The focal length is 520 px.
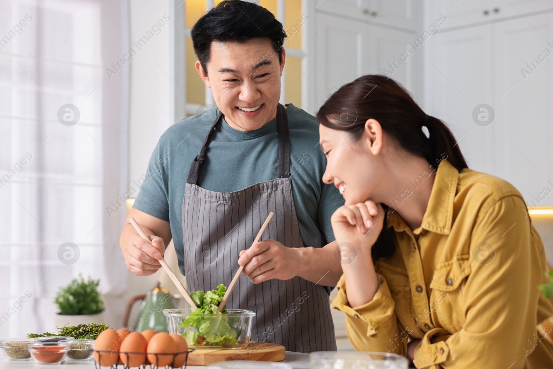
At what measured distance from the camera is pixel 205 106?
9.73 ft

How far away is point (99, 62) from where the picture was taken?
2896mm

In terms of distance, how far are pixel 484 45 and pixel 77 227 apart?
2.82 m

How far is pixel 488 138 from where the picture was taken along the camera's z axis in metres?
3.52

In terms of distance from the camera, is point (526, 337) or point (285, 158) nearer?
point (526, 337)

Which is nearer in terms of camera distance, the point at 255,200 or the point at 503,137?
the point at 255,200

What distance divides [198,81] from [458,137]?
191cm

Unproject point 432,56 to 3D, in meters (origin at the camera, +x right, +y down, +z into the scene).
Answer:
(1.14, -0.94, 3.80)

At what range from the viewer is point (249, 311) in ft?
3.95

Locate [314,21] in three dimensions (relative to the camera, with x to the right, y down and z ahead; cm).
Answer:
(25, -106, 336)

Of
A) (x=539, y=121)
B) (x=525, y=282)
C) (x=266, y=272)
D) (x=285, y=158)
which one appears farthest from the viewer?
(x=539, y=121)

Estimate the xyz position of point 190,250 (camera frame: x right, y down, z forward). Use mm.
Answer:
(-267, 205, 1613)

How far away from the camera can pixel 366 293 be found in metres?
1.23

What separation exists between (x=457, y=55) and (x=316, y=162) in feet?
8.13

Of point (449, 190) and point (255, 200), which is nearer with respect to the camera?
point (449, 190)

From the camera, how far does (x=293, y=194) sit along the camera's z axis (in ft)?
5.17

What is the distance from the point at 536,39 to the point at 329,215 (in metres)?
2.42

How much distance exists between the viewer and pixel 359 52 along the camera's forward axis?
3600mm

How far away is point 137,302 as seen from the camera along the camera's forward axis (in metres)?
3.02

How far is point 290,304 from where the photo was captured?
1.54 m

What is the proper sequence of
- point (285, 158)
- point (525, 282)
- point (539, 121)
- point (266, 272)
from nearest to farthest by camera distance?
point (525, 282), point (266, 272), point (285, 158), point (539, 121)

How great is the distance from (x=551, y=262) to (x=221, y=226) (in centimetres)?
246

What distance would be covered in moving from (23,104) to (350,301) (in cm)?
217
